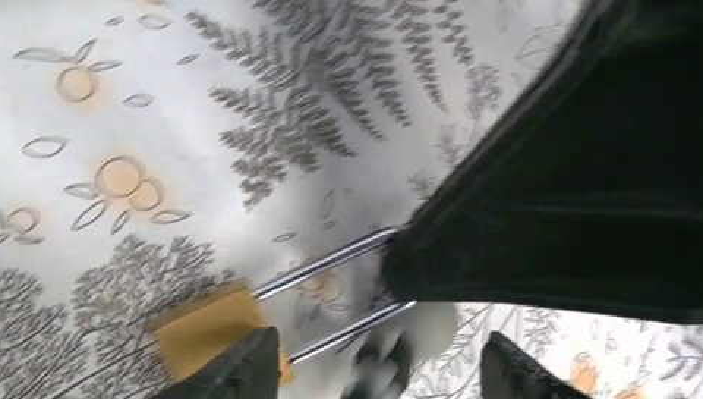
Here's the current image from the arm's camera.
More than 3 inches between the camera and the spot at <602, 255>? Yes
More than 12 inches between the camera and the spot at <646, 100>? No
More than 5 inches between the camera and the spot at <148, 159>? Yes
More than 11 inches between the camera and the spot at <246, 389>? No
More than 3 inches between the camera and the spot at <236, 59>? Yes
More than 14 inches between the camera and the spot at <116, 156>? No
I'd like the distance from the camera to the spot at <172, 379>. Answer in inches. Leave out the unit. 6.4
